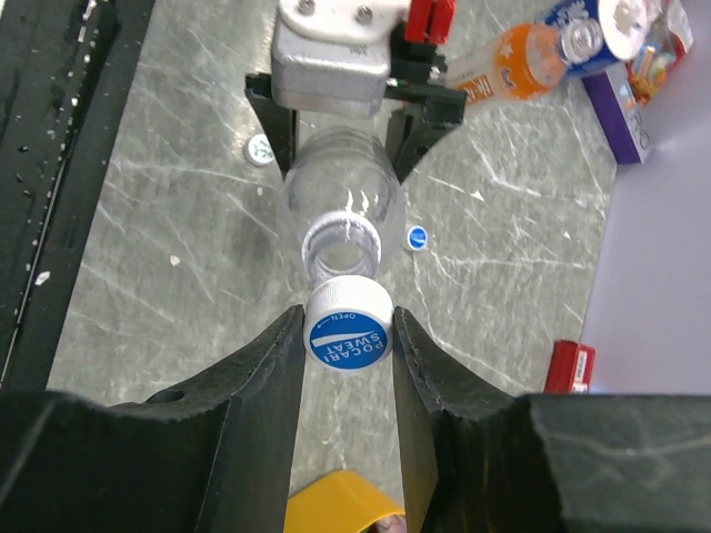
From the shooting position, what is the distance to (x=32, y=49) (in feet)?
1.135

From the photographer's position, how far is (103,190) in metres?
0.378

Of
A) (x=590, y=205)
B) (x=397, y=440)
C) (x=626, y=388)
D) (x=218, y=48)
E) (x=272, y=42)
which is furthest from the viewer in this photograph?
(x=590, y=205)

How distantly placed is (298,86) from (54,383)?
1.194ft

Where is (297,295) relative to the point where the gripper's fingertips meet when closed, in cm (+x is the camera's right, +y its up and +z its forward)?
(-6.7, -1.6, 32.3)

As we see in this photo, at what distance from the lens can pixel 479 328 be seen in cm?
60.6

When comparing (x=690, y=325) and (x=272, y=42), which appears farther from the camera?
(x=690, y=325)

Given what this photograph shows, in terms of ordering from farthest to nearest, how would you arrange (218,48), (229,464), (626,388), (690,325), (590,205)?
(590,205) → (626,388) → (690,325) → (218,48) → (229,464)

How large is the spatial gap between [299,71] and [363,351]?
0.319 ft

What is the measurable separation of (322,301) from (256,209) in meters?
0.329

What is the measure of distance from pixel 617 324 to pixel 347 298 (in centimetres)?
69.6

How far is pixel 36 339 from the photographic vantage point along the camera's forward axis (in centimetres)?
36.4

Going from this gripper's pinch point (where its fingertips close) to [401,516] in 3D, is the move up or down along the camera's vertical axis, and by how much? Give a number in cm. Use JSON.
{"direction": "down", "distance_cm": 24.0}

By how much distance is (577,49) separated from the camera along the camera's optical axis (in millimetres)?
349

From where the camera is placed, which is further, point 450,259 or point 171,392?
point 450,259

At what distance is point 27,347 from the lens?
0.362 metres

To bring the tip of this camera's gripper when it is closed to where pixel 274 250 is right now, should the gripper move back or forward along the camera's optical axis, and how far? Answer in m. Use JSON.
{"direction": "forward", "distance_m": 0.307}

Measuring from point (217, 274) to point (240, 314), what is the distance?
4.7 centimetres

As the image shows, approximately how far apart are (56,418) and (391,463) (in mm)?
571

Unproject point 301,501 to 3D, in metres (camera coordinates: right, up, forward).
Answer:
(-0.067, -0.254, 0.464)

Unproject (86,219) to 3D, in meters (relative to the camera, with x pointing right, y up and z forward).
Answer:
(-0.240, 0.039, 0.374)

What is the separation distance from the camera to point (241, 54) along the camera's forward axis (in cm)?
42.6

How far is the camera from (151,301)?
402 mm

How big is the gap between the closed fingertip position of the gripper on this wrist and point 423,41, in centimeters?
9.8

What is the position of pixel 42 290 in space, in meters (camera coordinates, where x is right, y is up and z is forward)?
(-0.270, -0.022, 0.363)

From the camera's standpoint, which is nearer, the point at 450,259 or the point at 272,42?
the point at 272,42

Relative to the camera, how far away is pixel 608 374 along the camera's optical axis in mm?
686
